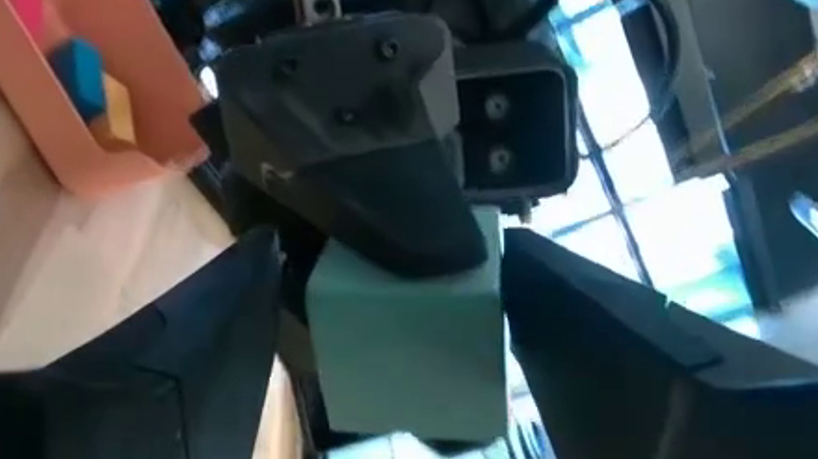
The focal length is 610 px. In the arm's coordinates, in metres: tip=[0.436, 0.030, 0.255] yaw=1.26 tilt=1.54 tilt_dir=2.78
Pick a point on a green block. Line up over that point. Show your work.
Green block: at (409, 335)
Going straight down, the gripper lands at: (399, 252)
Gap right in the image: about 0.006 m
Gap up in the image: about -0.015 m
Image right, in the arm's axes = (cos(yaw), sin(yaw)) = (cos(1.26), sin(1.26)) = (0.306, 0.952)
Image up, in the arm's axes = (-sin(yaw), cos(yaw)) = (-0.952, 0.306)
Move = gap right * image right + gap up * image up = 0.006 * (0.306, 0.952) + (-0.015) * (-0.952, 0.306) = (0.016, 0.001) m
Goal = tip + move = (0.436, 0.030) + (0.016, 0.001) = (0.452, 0.031) m
Length of the move = sqrt(0.016^2 + 0.001^2) = 0.016 m
Lined up to begin with (within 0.02 m)? 0.016 < 0.02, so yes
